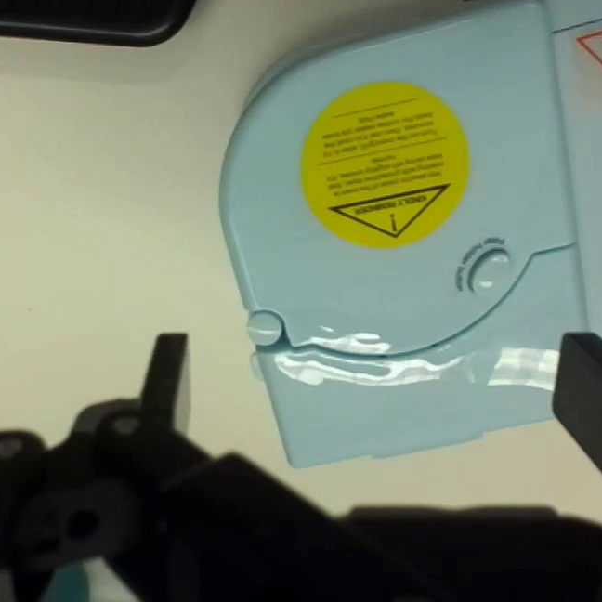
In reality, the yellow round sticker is 64 millimetres wide.
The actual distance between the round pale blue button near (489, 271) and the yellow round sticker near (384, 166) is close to 61 millimetres.
